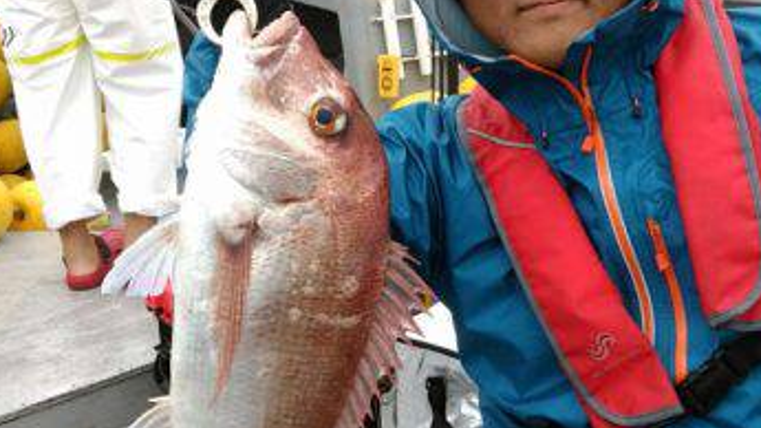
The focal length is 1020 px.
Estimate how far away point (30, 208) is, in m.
4.953
